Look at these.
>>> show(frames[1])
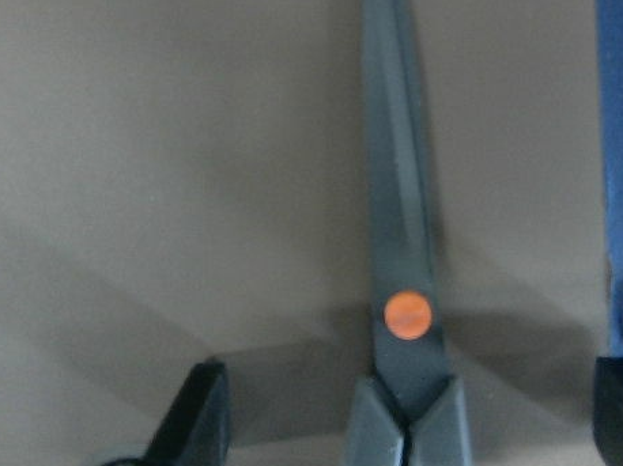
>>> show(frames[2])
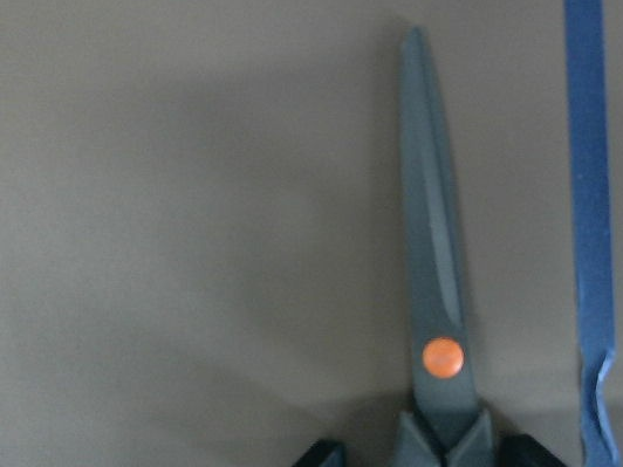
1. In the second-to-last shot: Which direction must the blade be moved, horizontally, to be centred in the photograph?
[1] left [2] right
[1]
